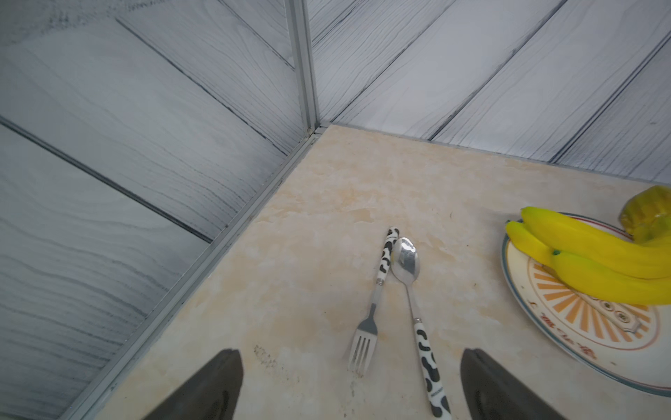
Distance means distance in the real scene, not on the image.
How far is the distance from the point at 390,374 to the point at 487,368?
17.3 cm

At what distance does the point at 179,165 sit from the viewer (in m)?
0.311

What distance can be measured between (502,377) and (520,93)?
0.471 metres

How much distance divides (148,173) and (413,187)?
0.370 metres

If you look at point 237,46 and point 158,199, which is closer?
point 158,199

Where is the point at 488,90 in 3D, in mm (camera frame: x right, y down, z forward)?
(248, -212, 401)

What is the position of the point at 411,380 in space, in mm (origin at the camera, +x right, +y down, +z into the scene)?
(64, 139, 221)

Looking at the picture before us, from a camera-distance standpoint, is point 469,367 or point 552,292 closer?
point 469,367

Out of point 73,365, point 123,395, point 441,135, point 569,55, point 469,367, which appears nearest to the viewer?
point 469,367

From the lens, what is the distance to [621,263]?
22.4 cm

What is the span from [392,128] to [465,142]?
0.481 ft

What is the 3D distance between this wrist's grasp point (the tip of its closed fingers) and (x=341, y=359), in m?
0.158

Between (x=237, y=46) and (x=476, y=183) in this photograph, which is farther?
(x=476, y=183)

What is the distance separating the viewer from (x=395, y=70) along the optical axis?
17.13 inches

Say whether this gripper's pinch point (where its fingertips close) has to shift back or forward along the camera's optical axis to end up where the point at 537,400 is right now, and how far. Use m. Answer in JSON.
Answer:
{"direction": "back", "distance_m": 0.030}

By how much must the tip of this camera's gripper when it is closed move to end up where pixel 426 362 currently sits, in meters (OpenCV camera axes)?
(0.079, 0.074, 0.130)

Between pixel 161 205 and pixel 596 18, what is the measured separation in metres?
0.629

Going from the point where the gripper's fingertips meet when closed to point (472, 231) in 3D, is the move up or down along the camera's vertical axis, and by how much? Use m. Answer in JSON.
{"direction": "up", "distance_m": 0.039}

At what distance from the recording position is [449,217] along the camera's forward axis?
350 mm

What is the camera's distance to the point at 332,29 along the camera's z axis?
431 mm

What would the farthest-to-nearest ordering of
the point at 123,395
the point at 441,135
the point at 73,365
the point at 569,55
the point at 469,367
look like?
the point at 441,135
the point at 569,55
the point at 73,365
the point at 123,395
the point at 469,367

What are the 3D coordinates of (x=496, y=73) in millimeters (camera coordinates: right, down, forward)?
(252, -230, 386)

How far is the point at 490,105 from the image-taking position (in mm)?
414

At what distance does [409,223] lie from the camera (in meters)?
0.344

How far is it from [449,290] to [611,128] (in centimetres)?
39.4

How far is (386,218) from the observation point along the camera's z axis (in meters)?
0.350

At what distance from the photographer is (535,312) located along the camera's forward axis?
0.245m
